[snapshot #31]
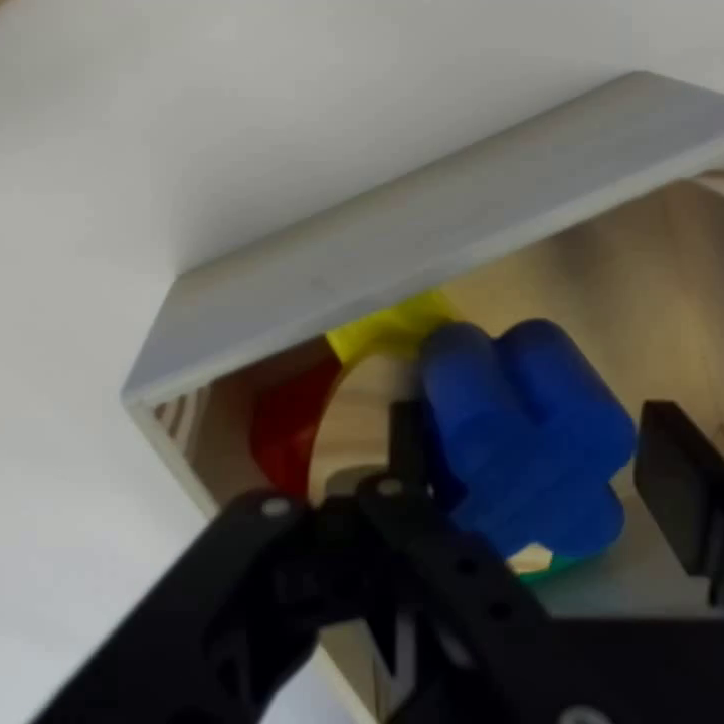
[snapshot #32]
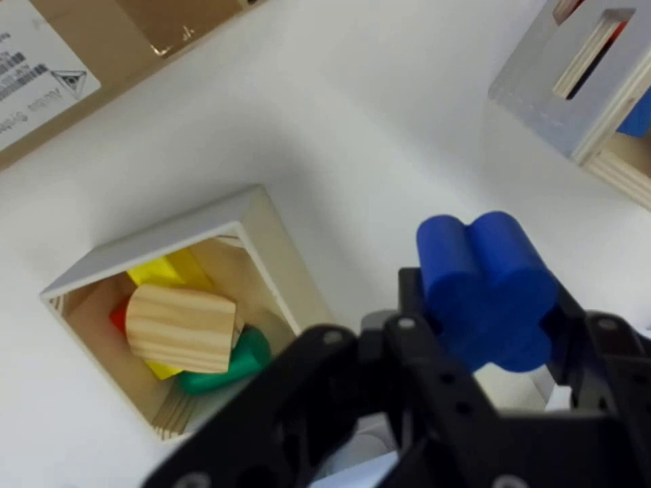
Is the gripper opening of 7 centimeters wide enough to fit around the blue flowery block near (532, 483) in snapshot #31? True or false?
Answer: True
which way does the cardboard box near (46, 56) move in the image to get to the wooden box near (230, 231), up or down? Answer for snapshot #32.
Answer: down
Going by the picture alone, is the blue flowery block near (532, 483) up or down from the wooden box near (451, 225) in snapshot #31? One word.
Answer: down
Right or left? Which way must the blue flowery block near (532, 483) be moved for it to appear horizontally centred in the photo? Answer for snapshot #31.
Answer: left
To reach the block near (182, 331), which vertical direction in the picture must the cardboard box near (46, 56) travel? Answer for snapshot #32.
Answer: down
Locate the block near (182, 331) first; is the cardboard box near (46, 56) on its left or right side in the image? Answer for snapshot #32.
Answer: left
